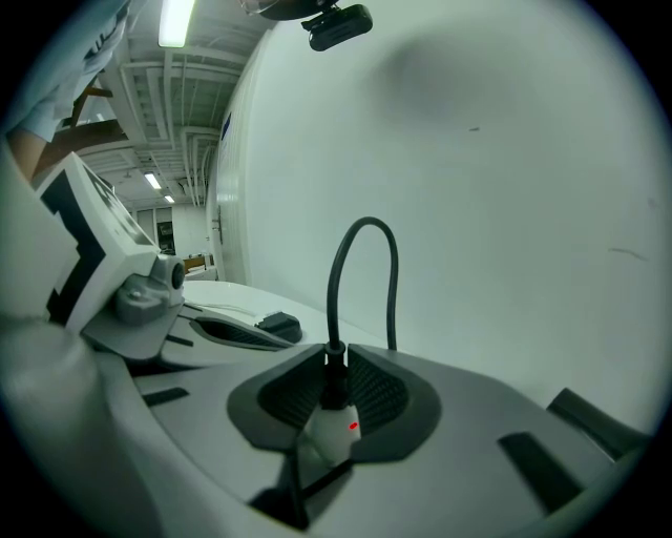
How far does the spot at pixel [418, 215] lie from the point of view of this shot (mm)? 144 mm
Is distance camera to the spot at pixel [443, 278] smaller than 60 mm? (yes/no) no
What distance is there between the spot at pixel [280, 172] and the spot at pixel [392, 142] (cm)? 34.8 cm
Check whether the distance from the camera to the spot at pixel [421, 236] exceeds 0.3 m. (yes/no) no
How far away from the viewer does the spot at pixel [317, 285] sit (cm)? 30.7 cm
